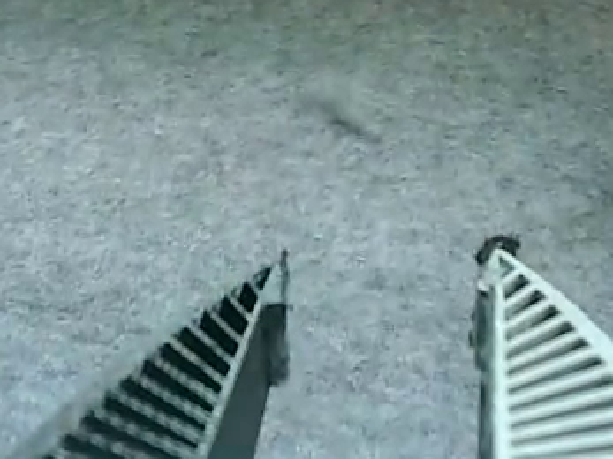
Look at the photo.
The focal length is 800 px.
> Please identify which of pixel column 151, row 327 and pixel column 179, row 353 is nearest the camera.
Comparing pixel column 151, row 327 and pixel column 179, row 353, the smaller distance from the camera belongs to pixel column 179, row 353.
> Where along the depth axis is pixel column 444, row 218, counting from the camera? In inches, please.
Measured from the camera, pixel column 444, row 218 is 10.7 in away.
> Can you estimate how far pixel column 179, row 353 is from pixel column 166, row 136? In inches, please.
The vector from pixel column 166, row 136 to pixel column 179, row 353 has a length of 8.0 in.
